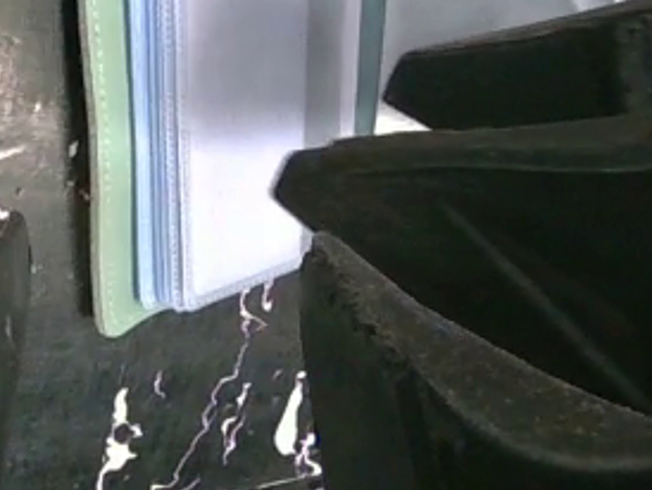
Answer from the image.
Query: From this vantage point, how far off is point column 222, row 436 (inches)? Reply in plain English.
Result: Looks like 11.4 inches.
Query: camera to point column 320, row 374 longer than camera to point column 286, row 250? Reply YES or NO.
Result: NO
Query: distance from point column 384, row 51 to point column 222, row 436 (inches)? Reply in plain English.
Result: Roughly 4.9 inches.
